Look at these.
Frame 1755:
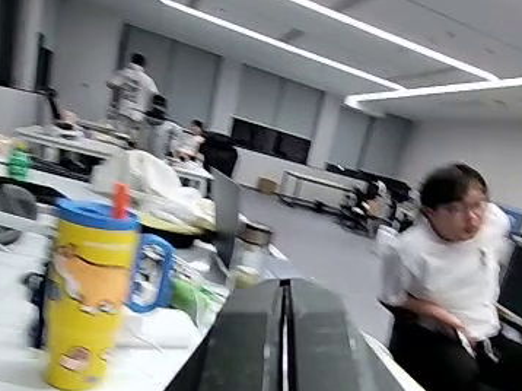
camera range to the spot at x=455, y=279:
141.9 centimetres
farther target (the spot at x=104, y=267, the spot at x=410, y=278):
the spot at x=410, y=278
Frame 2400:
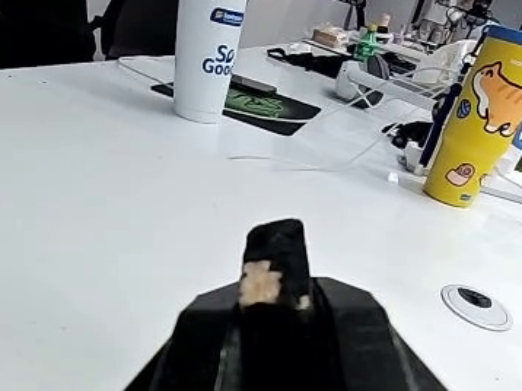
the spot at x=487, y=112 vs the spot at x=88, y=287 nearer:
the spot at x=88, y=287
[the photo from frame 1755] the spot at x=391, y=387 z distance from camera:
6.1 centimetres
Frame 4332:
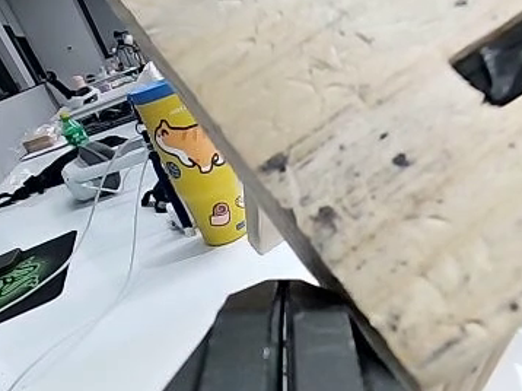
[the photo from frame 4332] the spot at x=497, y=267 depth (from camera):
7.0 centimetres
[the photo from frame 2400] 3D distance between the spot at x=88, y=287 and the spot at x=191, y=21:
41.8 centimetres
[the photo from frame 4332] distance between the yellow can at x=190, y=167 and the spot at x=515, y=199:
48.0 centimetres
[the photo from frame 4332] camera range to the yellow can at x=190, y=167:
53.6 centimetres
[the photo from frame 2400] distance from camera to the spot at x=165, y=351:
6.8 centimetres
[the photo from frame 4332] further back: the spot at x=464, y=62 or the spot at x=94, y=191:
the spot at x=94, y=191
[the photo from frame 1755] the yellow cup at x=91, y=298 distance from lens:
46.3 centimetres
